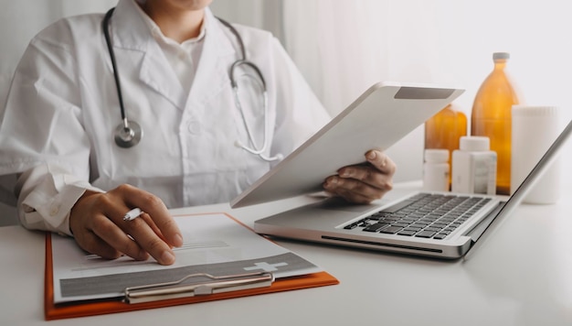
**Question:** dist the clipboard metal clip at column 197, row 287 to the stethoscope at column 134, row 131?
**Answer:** Straight line: 527 mm.

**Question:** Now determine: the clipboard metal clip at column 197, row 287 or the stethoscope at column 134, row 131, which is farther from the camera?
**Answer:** I think the stethoscope.

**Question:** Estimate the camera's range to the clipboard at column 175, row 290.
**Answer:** It's about 630 mm away.

